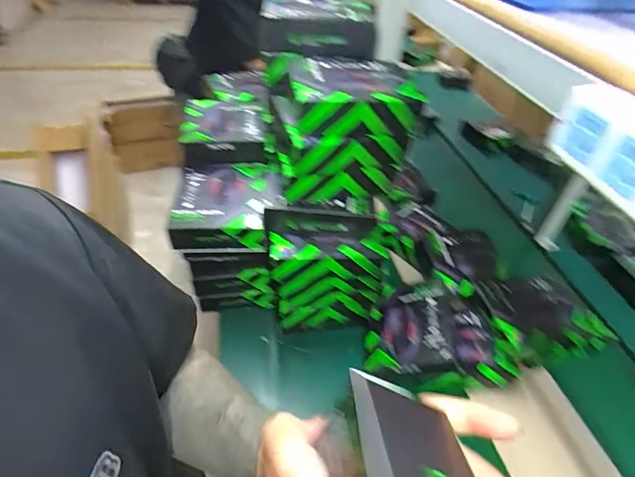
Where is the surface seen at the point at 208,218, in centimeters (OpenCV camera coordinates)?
(-18.2, -3.3, 64.2)

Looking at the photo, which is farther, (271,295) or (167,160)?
(167,160)

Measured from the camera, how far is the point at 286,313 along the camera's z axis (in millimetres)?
723

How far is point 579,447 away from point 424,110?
115.1cm

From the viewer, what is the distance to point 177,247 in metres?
0.656

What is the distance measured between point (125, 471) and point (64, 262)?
0.129m

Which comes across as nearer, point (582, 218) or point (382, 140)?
point (382, 140)

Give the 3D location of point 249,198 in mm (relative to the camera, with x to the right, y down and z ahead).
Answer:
(-120, -71, 676)

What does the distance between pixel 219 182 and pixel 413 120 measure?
357mm

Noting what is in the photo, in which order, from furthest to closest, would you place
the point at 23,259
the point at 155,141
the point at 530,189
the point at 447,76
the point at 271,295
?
the point at 155,141 → the point at 447,76 → the point at 530,189 → the point at 271,295 → the point at 23,259

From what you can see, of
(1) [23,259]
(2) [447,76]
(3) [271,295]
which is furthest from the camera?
(2) [447,76]

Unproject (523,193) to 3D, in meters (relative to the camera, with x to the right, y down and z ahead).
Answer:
(0.652, -0.141, 1.218)

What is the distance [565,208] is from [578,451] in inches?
22.95

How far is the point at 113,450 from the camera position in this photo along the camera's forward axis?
0.220m

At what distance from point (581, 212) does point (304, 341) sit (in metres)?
0.809

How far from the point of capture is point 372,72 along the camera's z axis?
0.597 metres

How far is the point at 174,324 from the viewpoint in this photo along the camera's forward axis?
33.4cm

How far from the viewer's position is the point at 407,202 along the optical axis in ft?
3.458

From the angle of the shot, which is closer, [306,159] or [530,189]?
[306,159]

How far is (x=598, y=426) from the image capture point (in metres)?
0.883

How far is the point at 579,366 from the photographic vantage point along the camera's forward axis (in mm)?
899

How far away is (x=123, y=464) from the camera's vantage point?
0.227 meters

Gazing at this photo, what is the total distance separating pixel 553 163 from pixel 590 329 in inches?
27.72
